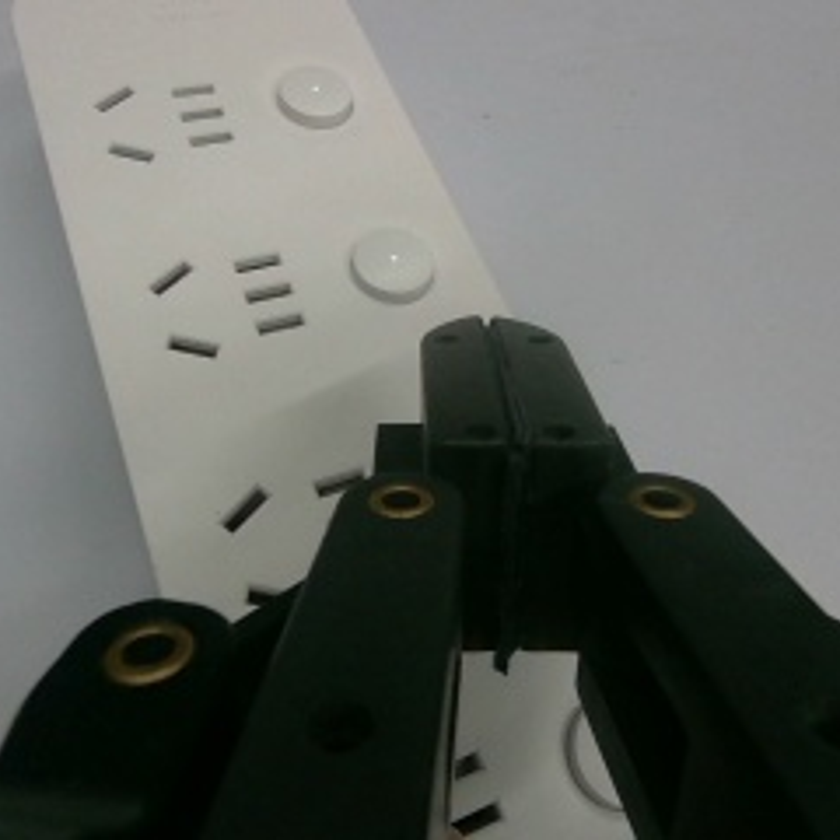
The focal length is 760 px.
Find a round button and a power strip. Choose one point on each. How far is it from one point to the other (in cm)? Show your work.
Round button: at (313, 96), depth ≈ 14.5 cm
Power strip: at (274, 250), depth ≈ 12.9 cm
Gap across the image ≈ 3.3 cm
Depth gap = 14.5 - 12.9 = 1.6 cm
Distance = √(gap across the image² + depth gap²) = √(3.3² + 1.6²) = 3.7 cm
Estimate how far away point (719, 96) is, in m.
0.224
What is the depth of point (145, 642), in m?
0.063
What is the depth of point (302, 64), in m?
0.150
